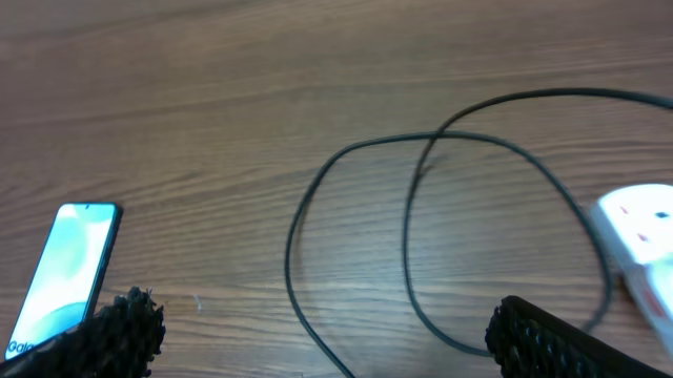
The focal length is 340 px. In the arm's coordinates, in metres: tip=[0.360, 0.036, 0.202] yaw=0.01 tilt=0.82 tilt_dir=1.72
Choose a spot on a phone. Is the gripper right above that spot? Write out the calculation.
Phone: pixel (59, 302)
Where the gripper would land: (369, 321)
Error right in the image ~ -0.303 m
Error up in the image ~ 0.013 m
Image right, in the arm's axes = (cos(yaw), sin(yaw)) = (cos(0.01), sin(0.01)) = (1.000, 0.010)
Image up, in the arm's axes = (-sin(yaw), cos(yaw)) = (-0.010, 1.000)
Move = error right * image right + error up * image up = -0.303 * (1.000, 0.010) + 0.013 * (-0.010, 1.000) = (-0.303, 0.010) m
Target = tip + move = (0.360, 0.036) + (-0.303, 0.010) = (0.057, 0.046) m
Distance to move = sqrt((-0.303)**2 + 0.010**2) = 0.303 m
Lined up (within 0.02 m)? 0.303 >= 0.02, so no
